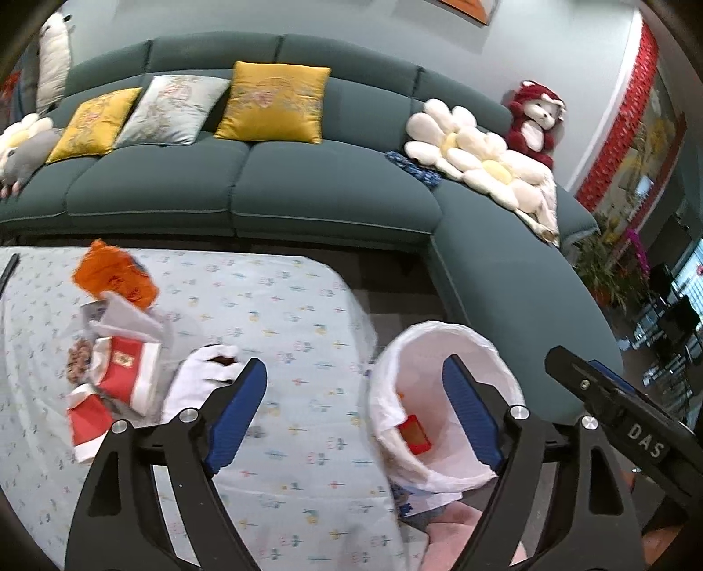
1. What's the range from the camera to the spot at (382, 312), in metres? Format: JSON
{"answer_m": 1.038}
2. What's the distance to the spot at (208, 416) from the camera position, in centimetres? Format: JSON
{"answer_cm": 7.5}
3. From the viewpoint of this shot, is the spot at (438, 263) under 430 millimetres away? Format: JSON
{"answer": false}
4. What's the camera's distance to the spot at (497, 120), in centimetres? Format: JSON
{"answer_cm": 124.4}
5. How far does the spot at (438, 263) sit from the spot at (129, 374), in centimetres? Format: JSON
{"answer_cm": 85.6}
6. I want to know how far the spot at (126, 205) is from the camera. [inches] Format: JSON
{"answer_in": 23.8}
